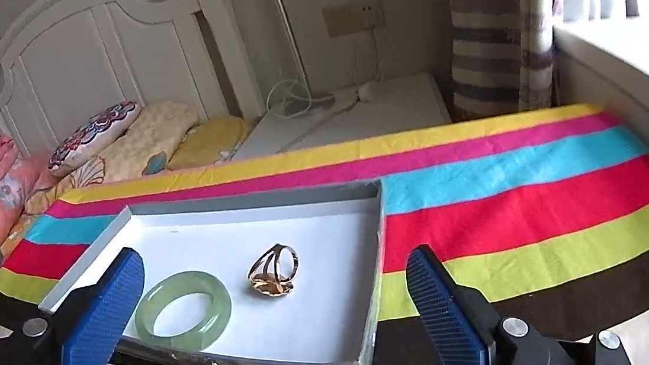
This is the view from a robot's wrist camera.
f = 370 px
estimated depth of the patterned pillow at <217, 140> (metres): 1.04
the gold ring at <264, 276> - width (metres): 0.04
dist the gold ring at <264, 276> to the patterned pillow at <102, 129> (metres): 0.93
